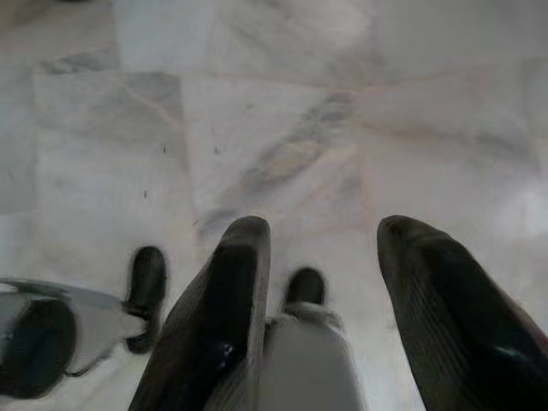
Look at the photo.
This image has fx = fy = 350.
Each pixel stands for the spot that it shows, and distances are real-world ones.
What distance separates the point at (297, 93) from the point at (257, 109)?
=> From the point at (297, 93) to the point at (257, 109) it is 8.5 cm.
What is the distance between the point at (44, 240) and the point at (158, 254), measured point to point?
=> The point at (44, 240) and the point at (158, 254) are 25.6 cm apart.
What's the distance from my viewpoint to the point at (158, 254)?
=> The depth of the point at (158, 254) is 67.0 cm.
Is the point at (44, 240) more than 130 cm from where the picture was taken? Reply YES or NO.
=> NO
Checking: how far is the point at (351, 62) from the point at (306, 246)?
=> The distance separating the point at (351, 62) and the point at (306, 246) is roughly 37.2 cm.
